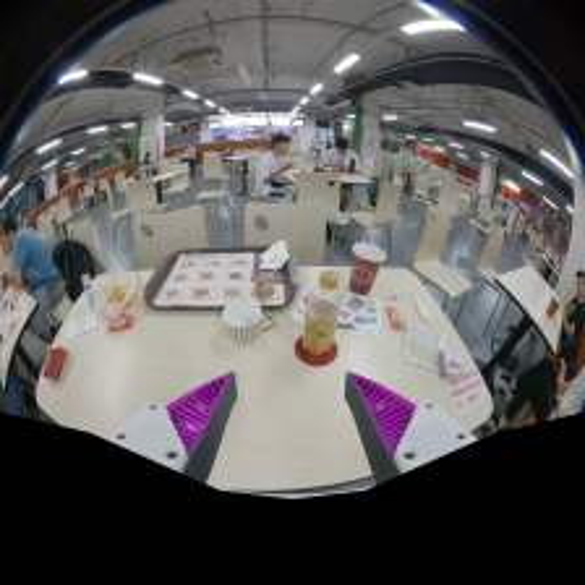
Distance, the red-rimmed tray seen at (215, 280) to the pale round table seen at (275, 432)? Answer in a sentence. It comes to 436 millimeters.
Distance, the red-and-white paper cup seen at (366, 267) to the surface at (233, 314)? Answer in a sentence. It comes to 338 millimeters.
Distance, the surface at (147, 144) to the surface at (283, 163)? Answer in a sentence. It comes to 5516 millimeters.
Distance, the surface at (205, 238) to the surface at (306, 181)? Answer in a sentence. It comes to 1116 millimeters.
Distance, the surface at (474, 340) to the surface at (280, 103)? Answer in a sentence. It comes to 7852 millimeters.
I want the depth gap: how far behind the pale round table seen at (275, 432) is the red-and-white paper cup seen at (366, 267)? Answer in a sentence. The red-and-white paper cup seen at (366, 267) is 232 millimeters farther back.
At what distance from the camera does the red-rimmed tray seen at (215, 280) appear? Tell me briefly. About 614 millimeters.
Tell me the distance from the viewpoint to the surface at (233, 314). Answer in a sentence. The camera is 465 millimeters from the surface at (233, 314).
